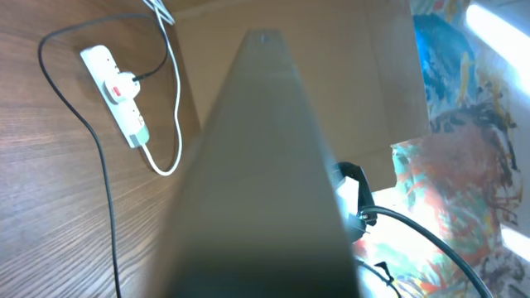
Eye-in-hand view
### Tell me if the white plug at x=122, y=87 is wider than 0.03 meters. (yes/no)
yes

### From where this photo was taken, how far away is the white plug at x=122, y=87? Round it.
0.49 meters

